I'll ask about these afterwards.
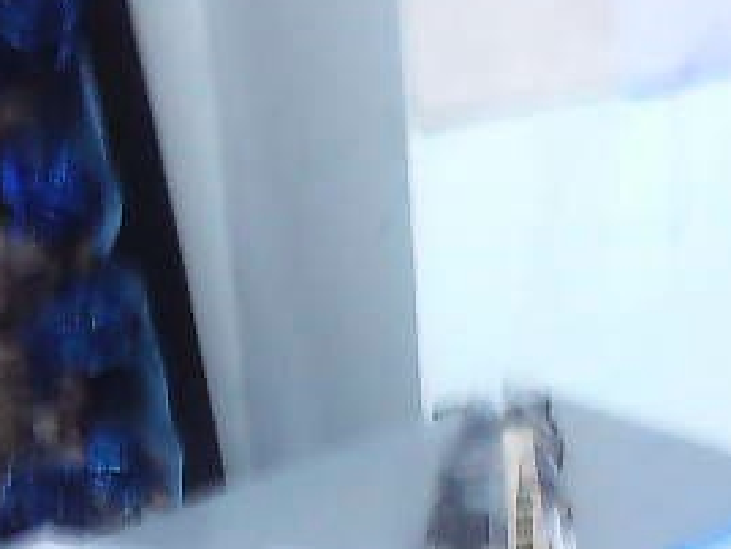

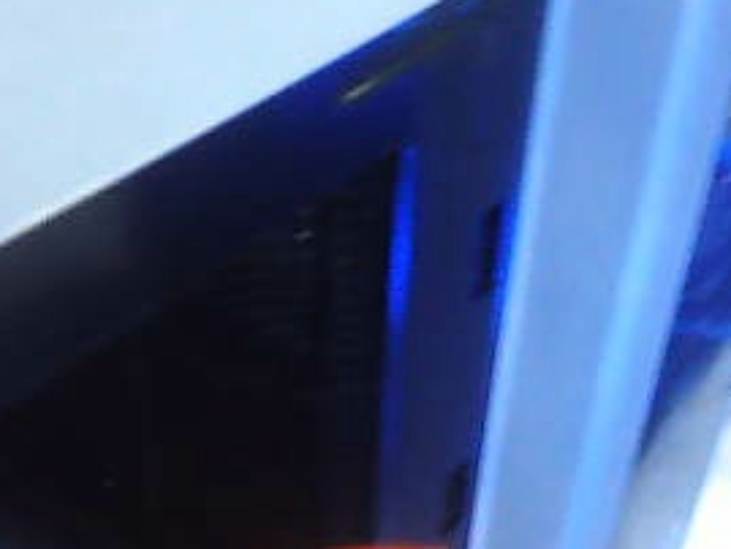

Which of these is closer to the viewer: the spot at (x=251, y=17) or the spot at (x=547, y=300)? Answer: the spot at (x=251, y=17)
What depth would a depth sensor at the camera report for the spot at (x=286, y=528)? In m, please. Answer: 0.306 metres
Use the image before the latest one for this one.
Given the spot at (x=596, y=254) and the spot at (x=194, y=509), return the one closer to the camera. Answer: the spot at (x=194, y=509)
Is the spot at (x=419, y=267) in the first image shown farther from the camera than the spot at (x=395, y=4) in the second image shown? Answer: yes
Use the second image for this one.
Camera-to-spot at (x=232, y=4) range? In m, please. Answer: 0.180 metres
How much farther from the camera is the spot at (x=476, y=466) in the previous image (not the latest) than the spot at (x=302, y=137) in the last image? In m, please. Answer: 0.282 metres
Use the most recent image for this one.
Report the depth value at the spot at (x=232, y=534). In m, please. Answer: 0.327 metres
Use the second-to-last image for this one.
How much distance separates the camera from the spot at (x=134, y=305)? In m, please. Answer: 0.605 metres
